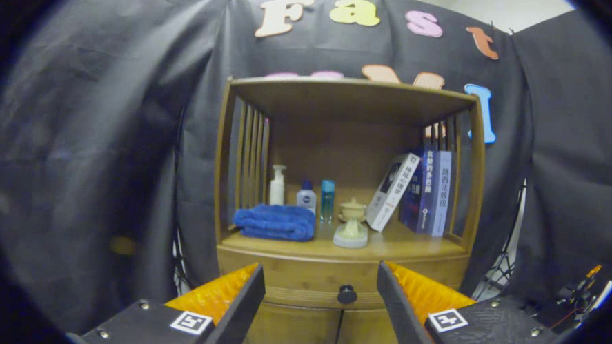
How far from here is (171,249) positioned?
724 mm

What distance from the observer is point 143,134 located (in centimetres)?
60.2

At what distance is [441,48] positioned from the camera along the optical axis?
0.765 metres

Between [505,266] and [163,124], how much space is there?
75.80 inches

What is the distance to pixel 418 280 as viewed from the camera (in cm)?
10.6

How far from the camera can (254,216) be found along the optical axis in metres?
0.482

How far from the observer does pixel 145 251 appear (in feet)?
2.111

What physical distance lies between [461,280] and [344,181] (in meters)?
0.508

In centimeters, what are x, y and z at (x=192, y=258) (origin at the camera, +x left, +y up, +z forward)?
(48.2, -40.4, 79.8)

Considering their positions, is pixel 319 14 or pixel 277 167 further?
pixel 319 14

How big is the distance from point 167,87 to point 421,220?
970 mm

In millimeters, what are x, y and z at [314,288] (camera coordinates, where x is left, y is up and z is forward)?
(-12, -264, 392)

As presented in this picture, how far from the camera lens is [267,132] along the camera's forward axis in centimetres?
74.0

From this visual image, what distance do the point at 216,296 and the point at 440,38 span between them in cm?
126.6

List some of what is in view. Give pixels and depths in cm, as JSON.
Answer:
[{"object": "countertop", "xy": [392, 246], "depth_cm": 44.6}, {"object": "small dark round knob", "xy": [347, 294], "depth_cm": 35.9}, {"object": "white pump bottle", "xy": [276, 186], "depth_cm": 68.9}, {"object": "folded blue towel", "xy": [275, 222], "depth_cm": 47.2}, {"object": "pale lidded cup", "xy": [351, 224], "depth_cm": 47.5}]

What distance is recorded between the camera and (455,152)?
0.482 m

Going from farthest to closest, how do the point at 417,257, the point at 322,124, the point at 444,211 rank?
the point at 322,124, the point at 444,211, the point at 417,257

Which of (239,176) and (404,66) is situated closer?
(239,176)
